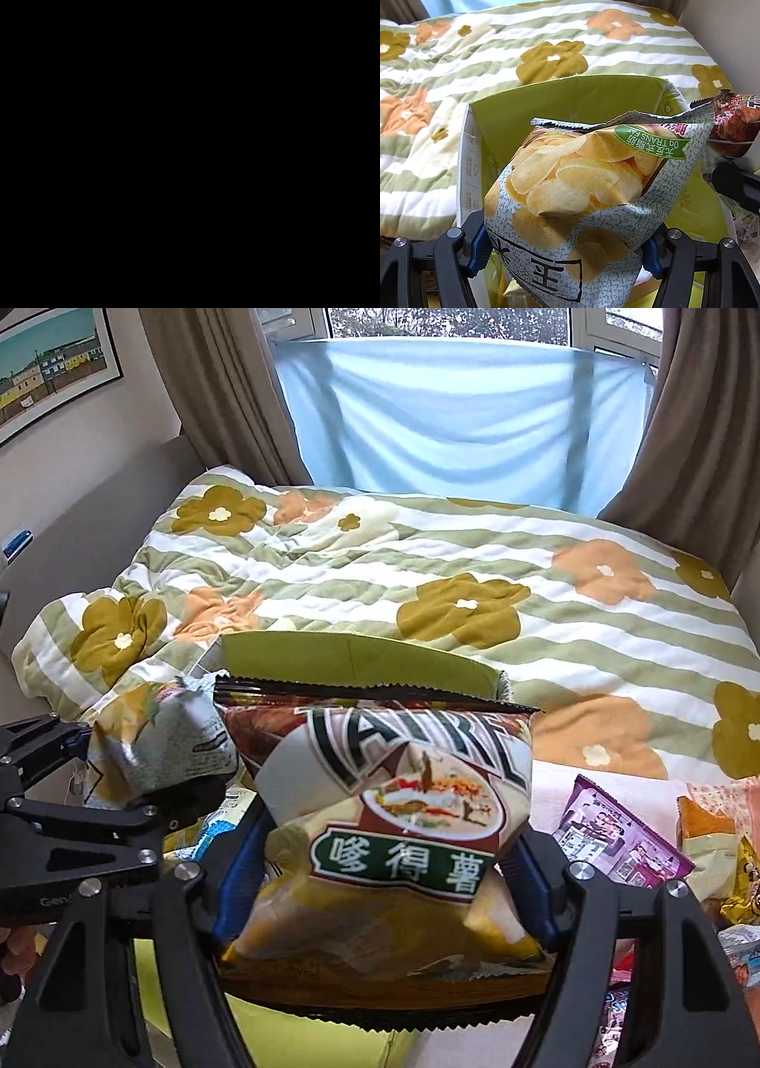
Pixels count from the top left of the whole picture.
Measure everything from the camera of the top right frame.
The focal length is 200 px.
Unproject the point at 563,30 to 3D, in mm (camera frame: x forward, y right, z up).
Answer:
(740, -23, 521)

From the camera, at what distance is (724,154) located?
8.3 centimetres

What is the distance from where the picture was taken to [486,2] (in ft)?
3.084

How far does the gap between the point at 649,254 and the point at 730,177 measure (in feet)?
0.197

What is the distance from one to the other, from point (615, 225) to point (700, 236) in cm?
21.1

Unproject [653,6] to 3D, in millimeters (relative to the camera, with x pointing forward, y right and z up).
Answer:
(1010, 584, 991)

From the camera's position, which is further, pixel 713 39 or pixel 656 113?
pixel 713 39

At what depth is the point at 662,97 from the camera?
0.242 metres

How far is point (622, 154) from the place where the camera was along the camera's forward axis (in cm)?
7.1

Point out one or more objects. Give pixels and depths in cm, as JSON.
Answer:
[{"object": "grey-green potato chip bag", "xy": [581, 187], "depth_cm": 6.6}, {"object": "open green cardboard box", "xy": [565, 98], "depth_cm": 23.2}]

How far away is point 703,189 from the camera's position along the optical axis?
195 millimetres

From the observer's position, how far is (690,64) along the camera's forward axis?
719 millimetres

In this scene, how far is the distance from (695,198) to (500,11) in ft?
3.395

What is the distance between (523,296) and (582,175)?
0.782 feet

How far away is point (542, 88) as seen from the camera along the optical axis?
212 millimetres

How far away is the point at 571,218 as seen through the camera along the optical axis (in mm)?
65

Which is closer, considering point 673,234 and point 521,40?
point 673,234

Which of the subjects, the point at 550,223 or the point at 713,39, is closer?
the point at 550,223
